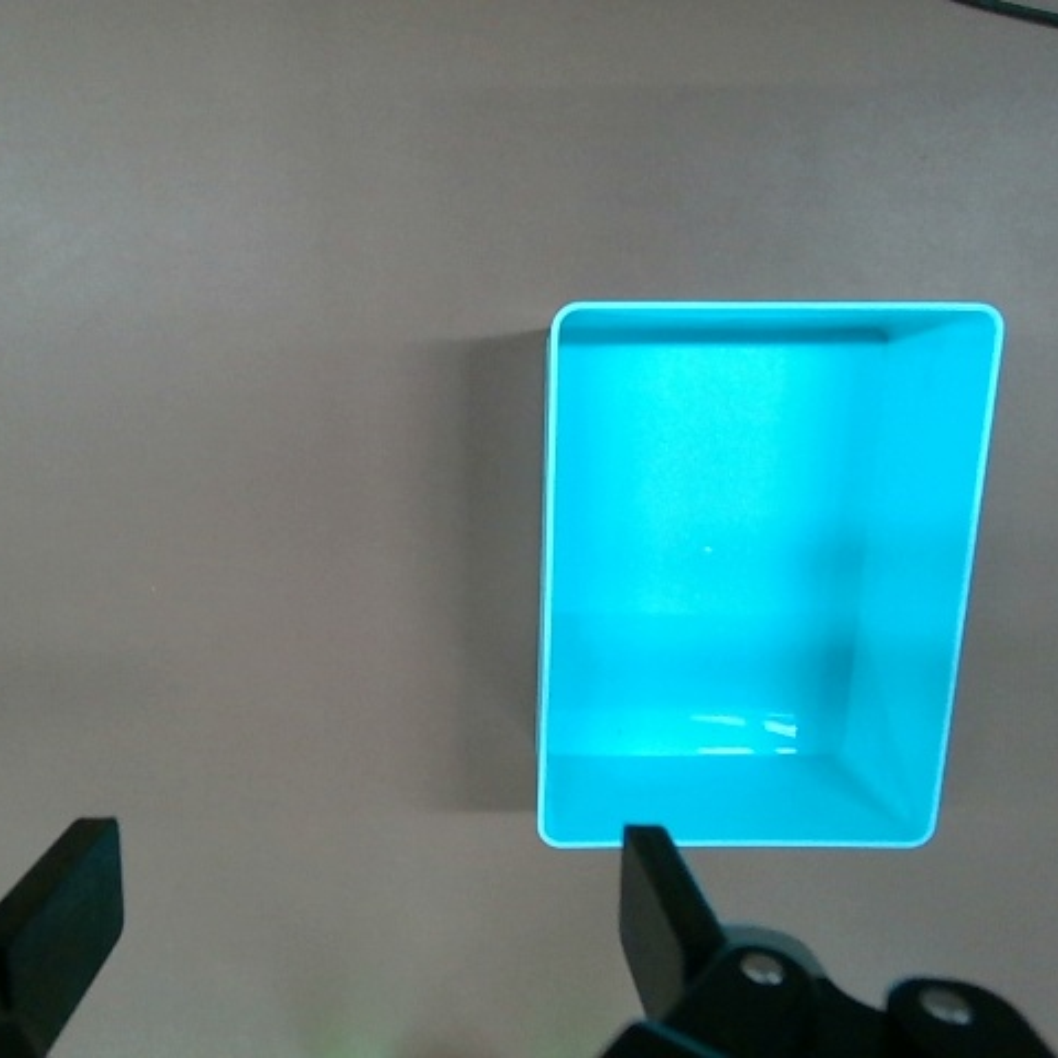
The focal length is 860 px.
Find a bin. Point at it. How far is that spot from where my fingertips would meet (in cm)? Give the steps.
Where the fingertips would meet: pixel (379, 842), depth ≈ 16.4 cm
Bin: pixel (763, 574), depth ≈ 57.8 cm
Ahead = object depth − fingertip depth = 57.8 − 16.4 = 41.4 cm
Right of the fingertips ≈ 23.4 cm
Down from the fingertips ≈ -3.1 cm
Distance = √(ahead² + right² + down²) = √(41.4² + 23.4² + (-3.1)²) = 47.7 cm
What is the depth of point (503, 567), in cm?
58.0
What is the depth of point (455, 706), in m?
0.599
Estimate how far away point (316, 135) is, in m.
0.529
